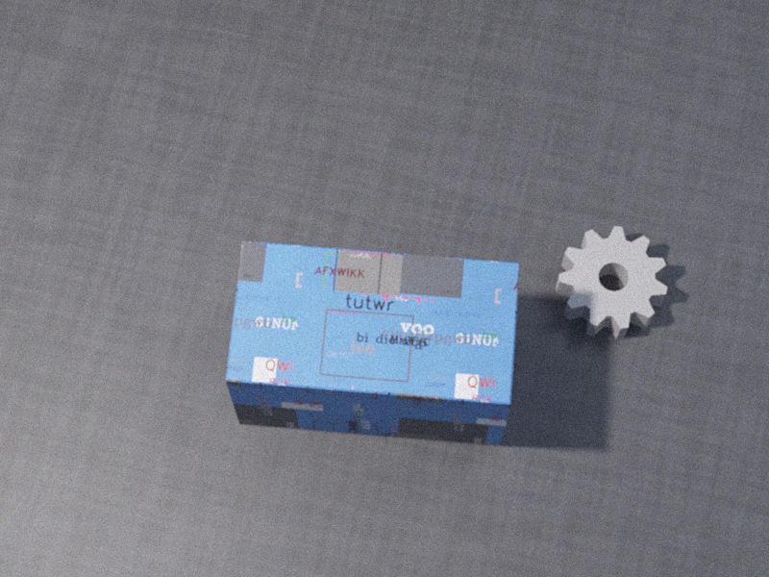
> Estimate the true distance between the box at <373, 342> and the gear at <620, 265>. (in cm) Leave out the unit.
14.9
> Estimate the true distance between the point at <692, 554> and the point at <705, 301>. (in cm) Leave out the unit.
12.8
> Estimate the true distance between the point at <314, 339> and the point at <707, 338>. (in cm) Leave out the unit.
20.9
